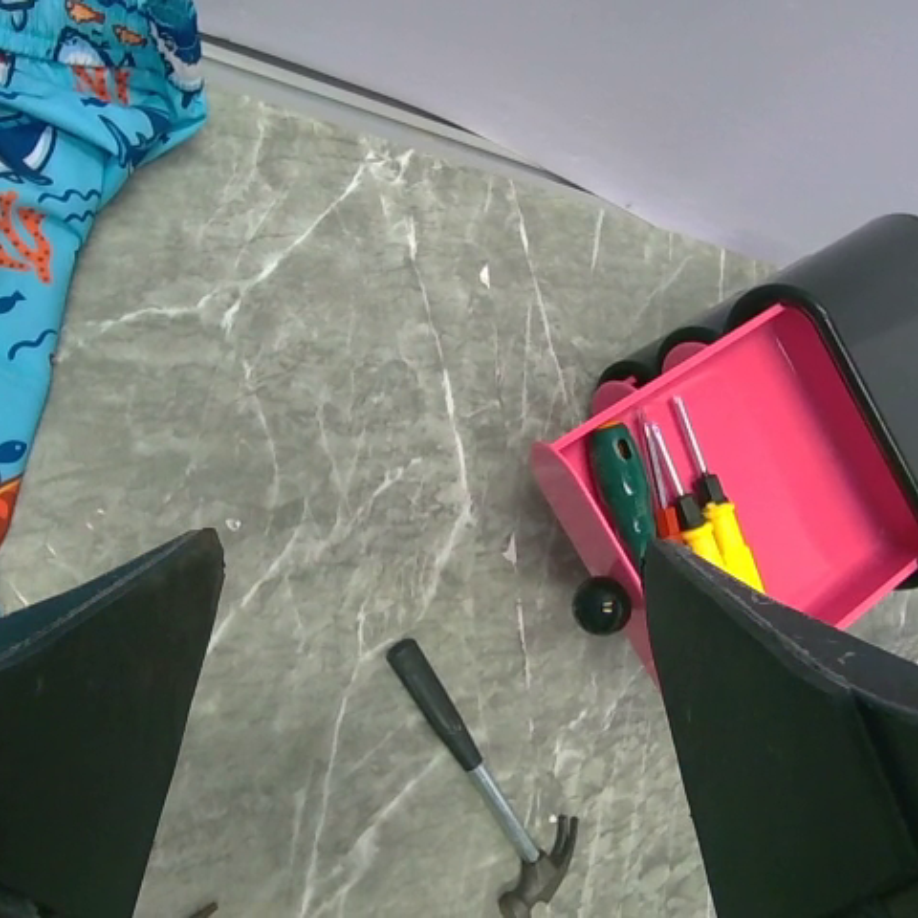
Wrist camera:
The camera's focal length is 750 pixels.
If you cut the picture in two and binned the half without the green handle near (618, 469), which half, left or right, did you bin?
left

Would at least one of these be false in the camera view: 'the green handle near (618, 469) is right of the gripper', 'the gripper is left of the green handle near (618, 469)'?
no

